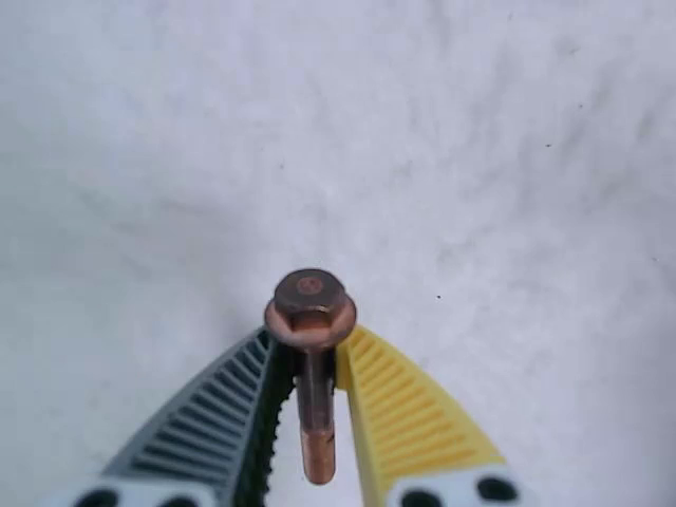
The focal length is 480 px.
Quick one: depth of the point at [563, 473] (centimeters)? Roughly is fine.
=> Maybe 19 cm.
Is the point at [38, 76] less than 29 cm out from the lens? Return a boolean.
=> True
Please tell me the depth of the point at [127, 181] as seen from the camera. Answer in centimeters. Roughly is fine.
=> Around 15 cm.
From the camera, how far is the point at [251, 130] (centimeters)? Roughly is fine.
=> 15 cm.
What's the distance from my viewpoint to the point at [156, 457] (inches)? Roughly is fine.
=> Roughly 3 in from the viewpoint.
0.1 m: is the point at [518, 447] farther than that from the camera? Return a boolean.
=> True
